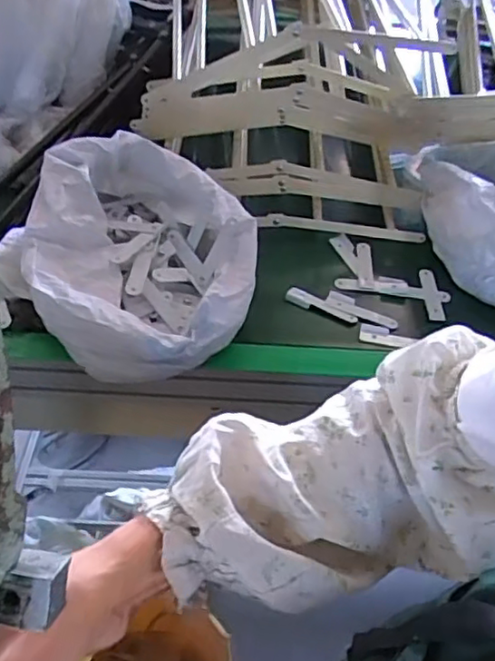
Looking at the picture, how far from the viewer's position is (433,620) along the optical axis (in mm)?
454

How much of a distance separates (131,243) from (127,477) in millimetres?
797

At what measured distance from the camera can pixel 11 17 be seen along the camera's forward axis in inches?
36.16

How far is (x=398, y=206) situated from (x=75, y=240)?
1.584 ft

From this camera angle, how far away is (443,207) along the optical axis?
825 millimetres

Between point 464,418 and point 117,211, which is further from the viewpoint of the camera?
point 117,211

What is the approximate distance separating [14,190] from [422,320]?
0.648 m

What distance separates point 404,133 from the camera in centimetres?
90.6

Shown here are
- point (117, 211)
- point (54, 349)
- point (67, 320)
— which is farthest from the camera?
point (117, 211)

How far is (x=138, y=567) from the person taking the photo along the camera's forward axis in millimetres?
312

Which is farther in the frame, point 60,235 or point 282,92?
point 282,92

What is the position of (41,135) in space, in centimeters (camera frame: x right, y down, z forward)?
(-32.6, -30.7, 97.0)

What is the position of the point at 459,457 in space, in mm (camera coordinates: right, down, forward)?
(120, 72, 344)

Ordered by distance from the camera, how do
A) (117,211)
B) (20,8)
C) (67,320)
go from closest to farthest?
(67,320)
(117,211)
(20,8)

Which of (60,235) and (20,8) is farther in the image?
(20,8)

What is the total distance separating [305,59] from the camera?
2.799 feet

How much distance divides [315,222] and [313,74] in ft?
0.695

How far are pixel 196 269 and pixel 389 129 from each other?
38.2 centimetres

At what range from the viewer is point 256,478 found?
34.8 cm

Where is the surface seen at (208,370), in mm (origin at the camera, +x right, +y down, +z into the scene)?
(-47, 48, 732)

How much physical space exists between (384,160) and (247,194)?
0.244 m

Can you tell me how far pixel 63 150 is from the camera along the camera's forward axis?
768mm

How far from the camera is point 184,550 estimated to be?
32.8 cm
